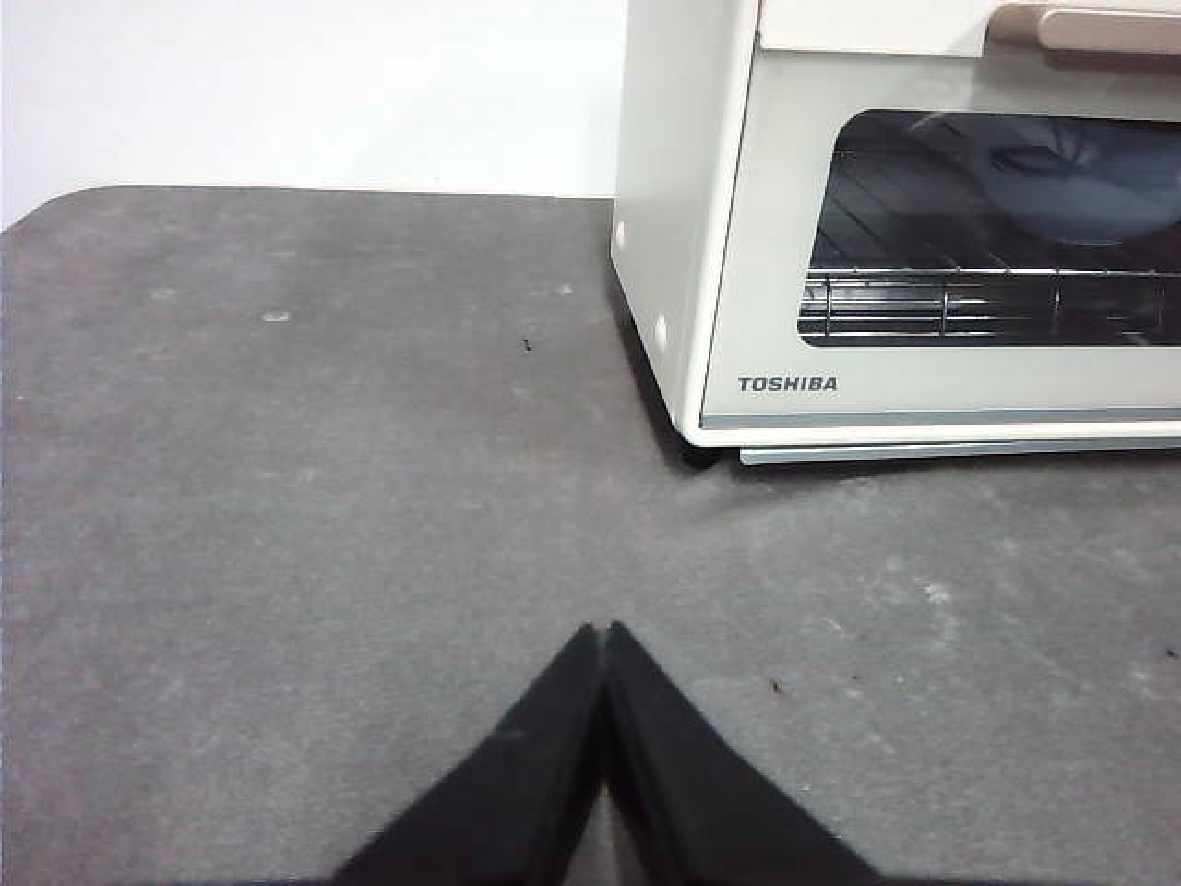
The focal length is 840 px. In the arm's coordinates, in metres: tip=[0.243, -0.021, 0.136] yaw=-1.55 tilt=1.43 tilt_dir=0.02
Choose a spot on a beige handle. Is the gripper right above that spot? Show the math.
Beige handle: at (1108, 28)
Spot straight below the gripper: below the image
Gap right in the image ≈ 0.142 m
Gap up in the image ≈ 0.177 m
Image right, in the arm's axes = (cos(yaw), sin(yaw)) = (cos(-1.55), sin(-1.55)) = (0.021, -1.000)
Image up, in the arm's axes = (-sin(yaw), cos(yaw)) = (1.000, 0.021)
Move = gap right * image right + gap up * image up = 0.142 * (0.021, -1.000) + 0.177 * (1.000, 0.021) = (0.180, -0.138) m
Target = tip + move = (0.243, -0.021) + (0.180, -0.138) = (0.423, -0.159) m
Length of the move = sqrt(0.180^2 + (-0.138)^2) = 0.227 m
Lined up (within 0.02 m)? 0.227 >= 0.02, so no
